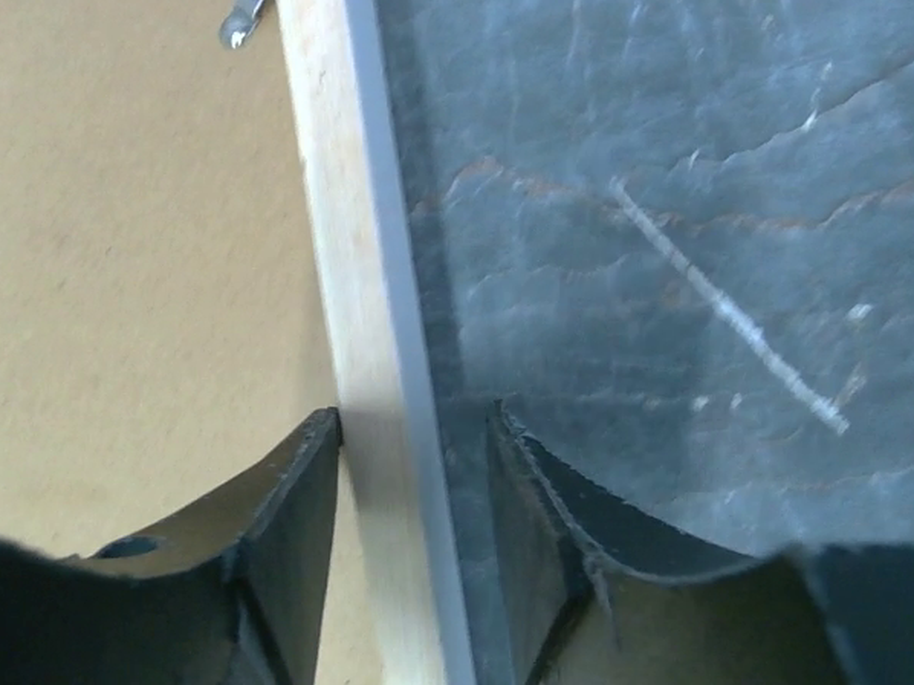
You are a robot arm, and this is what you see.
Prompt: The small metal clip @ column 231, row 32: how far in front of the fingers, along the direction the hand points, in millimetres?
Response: 76

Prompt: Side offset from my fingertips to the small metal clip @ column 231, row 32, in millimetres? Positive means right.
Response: -44

